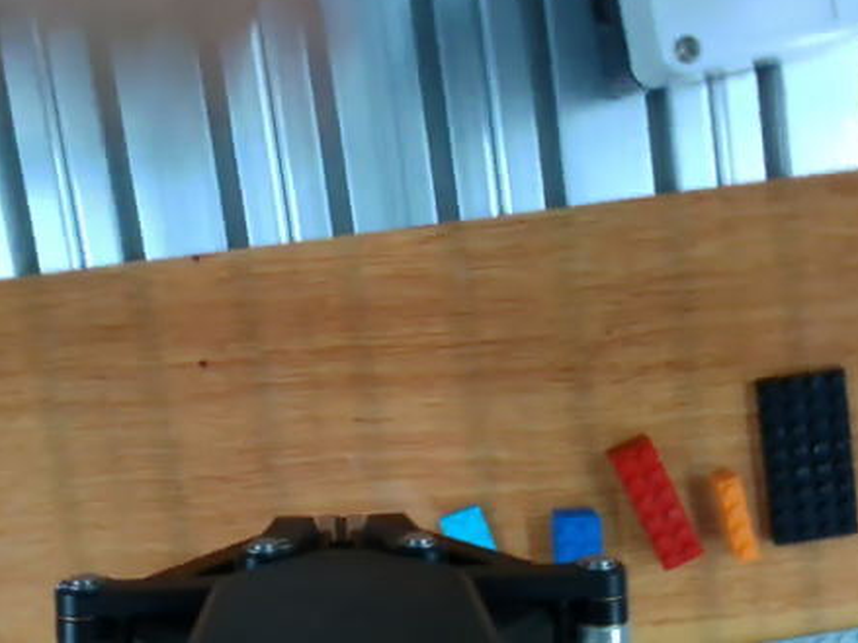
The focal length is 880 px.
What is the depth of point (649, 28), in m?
0.258
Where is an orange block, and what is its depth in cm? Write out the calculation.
Position in the image: (731, 513)
Opposite edges: (723, 470), (746, 561)
Size in the image = sqrt((746 - 723)^2 + (561 - 470)^2) = 94 px
True size ≈ 3.4 cm
Distance from the camera = focal length * true size / size in the image = 880 * 3.4 / 94 = 31.8 cm
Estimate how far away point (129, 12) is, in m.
0.327
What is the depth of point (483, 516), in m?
0.342
